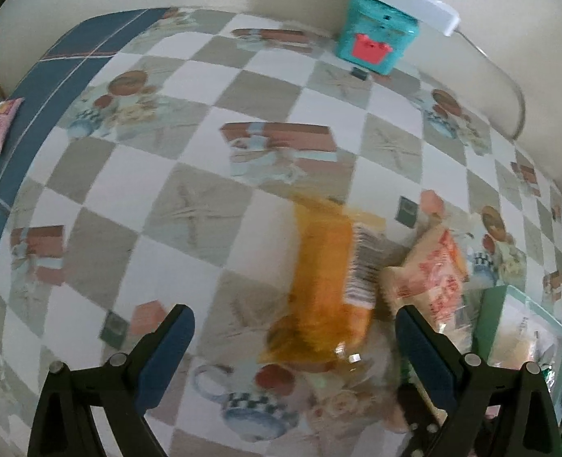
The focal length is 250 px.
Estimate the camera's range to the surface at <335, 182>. In camera coordinates, the surface at <335, 182> has a depth of 189 mm.
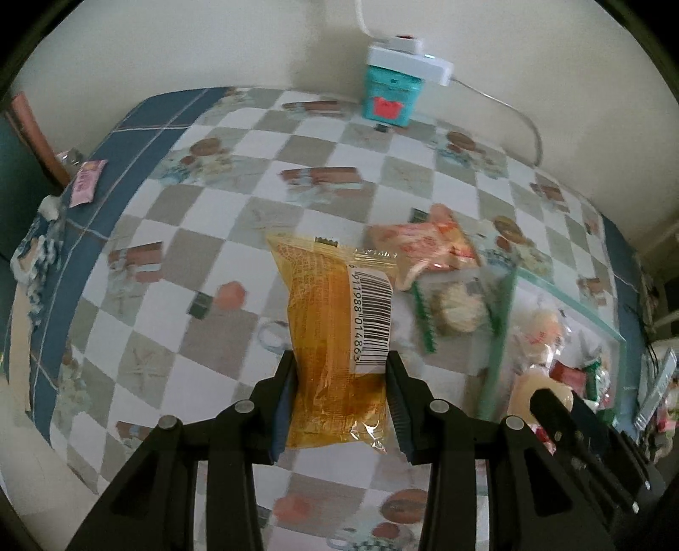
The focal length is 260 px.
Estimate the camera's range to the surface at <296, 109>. In camera coordinates, the surface at <296, 109> has a depth of 337 mm.
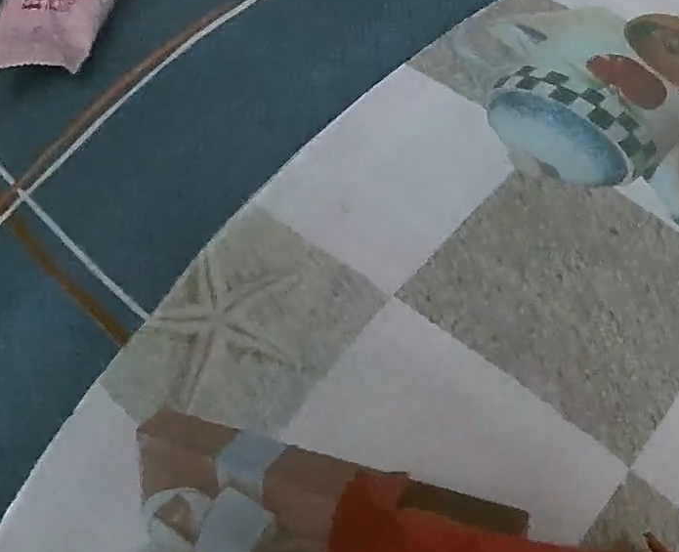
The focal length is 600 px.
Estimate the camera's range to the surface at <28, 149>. In camera coordinates, the surface at <28, 149> has a depth of 193 mm.
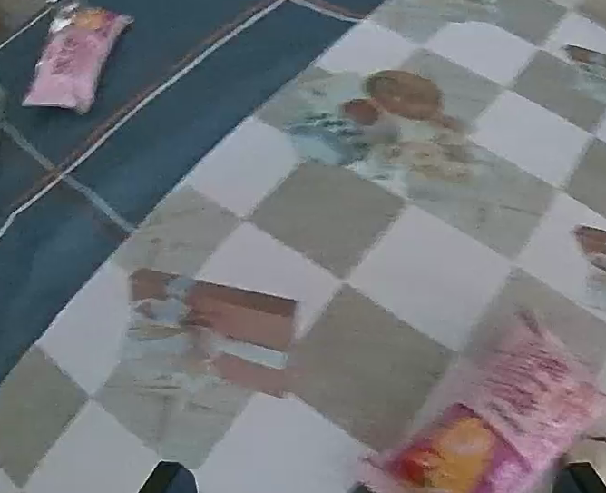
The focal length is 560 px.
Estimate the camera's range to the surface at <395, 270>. In camera coordinates, the surface at <395, 270> has a depth of 281 mm.
